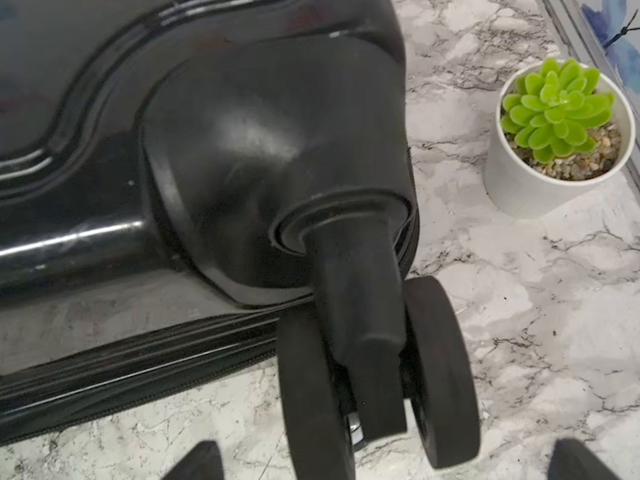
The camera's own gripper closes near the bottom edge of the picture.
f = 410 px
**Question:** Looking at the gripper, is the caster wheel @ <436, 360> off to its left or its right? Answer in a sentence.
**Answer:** Aligning the TCP with the caster wheel @ <436, 360> requires a shift to the right.

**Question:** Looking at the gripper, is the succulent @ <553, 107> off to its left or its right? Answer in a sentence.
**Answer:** Aligning the TCP with the succulent @ <553, 107> requires a shift to the right.

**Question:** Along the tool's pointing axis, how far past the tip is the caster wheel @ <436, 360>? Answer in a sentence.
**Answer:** The forward offset of the caster wheel @ <436, 360> from the gripper's fingertips along the approach axis is 18 mm.

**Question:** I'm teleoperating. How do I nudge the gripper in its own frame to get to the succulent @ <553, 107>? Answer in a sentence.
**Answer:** The fingertips will meet the succulent @ <553, 107> after a gripper-frame move of 104 mm right, 42 mm up and 190 mm forward.

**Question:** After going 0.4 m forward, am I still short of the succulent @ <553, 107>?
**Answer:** Nope.

